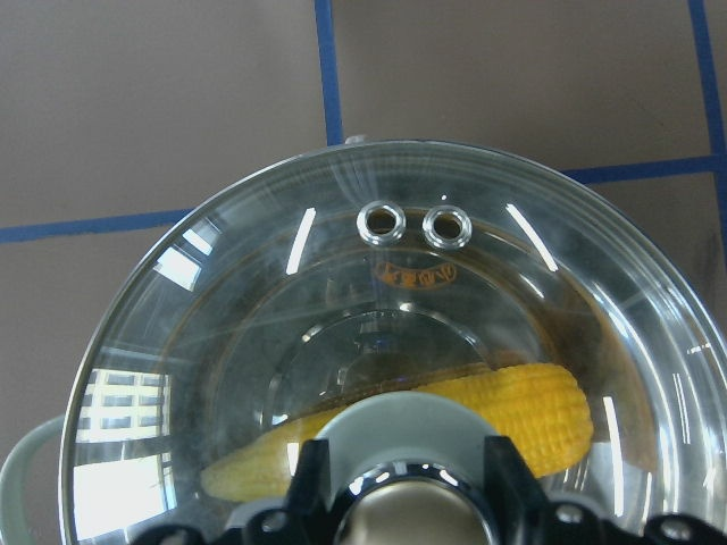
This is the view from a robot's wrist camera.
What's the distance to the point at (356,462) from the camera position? 6.0 in
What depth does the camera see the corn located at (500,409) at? 9.0 in
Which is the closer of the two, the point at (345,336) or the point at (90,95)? the point at (345,336)
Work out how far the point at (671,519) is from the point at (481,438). 2.2 in
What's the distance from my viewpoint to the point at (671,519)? 4.2 in
